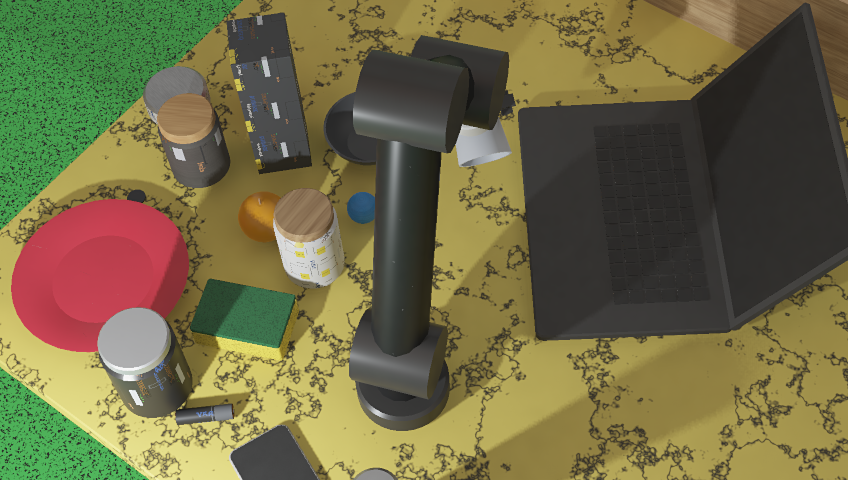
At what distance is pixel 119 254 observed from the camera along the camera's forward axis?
161.9cm

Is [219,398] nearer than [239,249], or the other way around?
[219,398]

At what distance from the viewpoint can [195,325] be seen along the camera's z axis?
1523mm

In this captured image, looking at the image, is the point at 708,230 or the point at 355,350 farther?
the point at 708,230

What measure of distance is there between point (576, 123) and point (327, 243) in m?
0.39

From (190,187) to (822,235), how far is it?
30.59 inches

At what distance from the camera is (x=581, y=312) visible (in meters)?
1.54

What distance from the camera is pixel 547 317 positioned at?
153.7cm

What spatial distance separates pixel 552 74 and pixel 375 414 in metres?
0.56

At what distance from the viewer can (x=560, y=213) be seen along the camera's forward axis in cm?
161.4

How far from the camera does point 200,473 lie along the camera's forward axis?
146.3cm

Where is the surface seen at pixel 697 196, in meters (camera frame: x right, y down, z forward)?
(0.340, -0.054, 1.618)

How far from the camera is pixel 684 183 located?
1.63 metres

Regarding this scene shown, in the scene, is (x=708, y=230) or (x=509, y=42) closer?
(x=708, y=230)

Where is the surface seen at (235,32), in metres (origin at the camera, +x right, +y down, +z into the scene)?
(-0.221, -0.243, 1.522)

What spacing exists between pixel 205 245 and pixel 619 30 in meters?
0.64

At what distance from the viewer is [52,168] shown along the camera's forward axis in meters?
2.50
